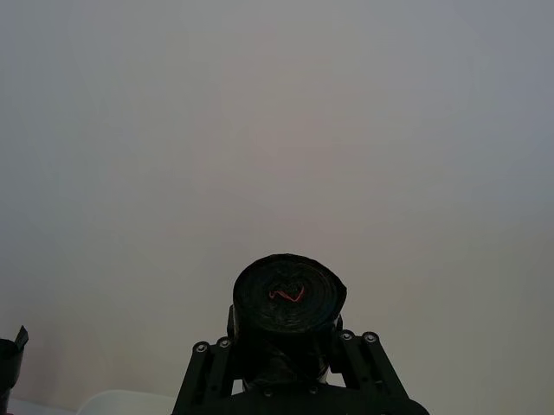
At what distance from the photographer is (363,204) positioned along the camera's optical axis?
375mm

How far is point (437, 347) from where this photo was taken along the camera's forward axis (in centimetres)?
42.0

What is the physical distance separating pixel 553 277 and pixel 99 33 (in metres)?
0.567

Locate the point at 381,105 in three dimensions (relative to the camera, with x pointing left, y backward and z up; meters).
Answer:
(-0.109, -0.349, 0.105)

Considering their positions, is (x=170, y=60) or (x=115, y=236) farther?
(x=115, y=236)

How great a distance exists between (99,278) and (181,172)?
0.159m

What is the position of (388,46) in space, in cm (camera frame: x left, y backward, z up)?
(-11.2, -33.4, 16.0)

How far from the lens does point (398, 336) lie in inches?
16.36

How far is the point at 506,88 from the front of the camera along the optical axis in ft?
1.126

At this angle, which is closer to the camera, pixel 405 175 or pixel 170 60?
pixel 170 60

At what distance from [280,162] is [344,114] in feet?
0.269

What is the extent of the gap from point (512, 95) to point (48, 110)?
47.6 cm

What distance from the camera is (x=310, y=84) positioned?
13.52 inches

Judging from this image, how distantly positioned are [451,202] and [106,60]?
0.391m

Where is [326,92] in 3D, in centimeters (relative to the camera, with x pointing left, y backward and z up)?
(-5.2, -34.5, 11.8)

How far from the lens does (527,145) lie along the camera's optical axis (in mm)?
360

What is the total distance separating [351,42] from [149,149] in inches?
9.14

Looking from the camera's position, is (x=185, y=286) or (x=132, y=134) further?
(x=185, y=286)

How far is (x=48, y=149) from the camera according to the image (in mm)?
356

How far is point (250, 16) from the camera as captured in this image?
328 millimetres

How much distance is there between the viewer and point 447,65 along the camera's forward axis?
0.338 metres
